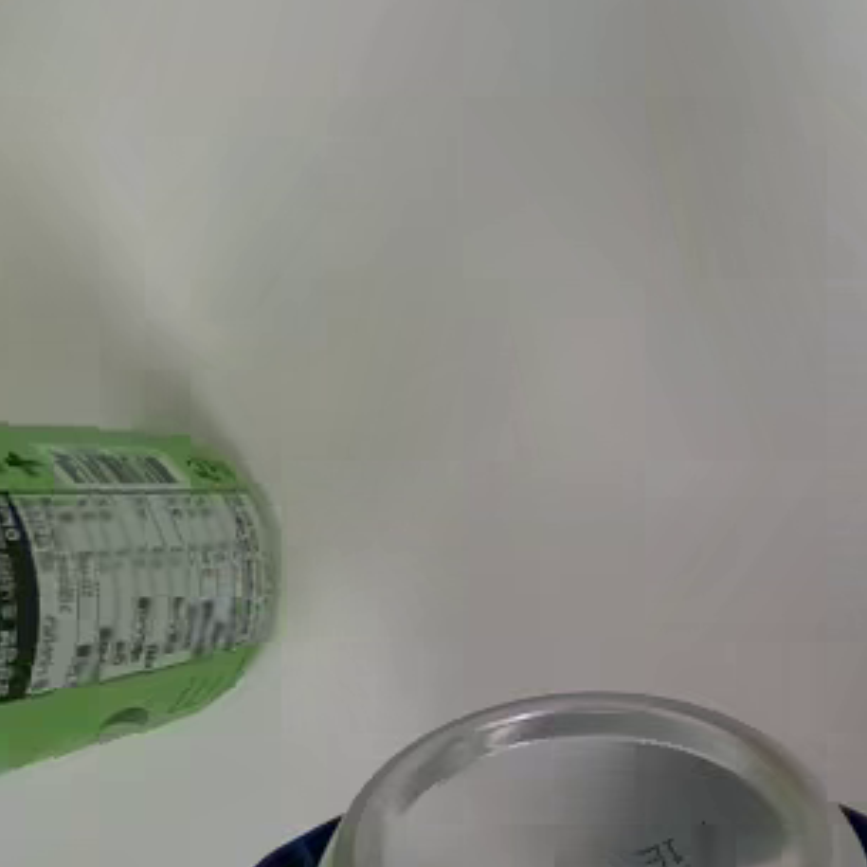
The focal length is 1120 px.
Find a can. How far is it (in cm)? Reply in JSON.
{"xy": [38, 589], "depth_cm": 17.8}
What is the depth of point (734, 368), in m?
0.214
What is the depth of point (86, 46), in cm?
26.4
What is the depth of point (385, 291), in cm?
23.8
